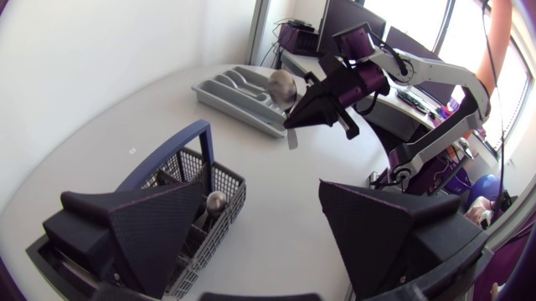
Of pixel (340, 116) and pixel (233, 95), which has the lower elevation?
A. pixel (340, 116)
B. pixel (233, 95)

B

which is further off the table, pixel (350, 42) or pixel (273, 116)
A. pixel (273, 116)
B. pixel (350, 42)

B

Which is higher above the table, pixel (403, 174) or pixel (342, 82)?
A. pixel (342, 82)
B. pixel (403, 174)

A

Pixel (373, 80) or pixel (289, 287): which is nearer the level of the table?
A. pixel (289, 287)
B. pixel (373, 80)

A

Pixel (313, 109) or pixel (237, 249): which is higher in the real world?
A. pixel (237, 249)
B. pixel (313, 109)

B

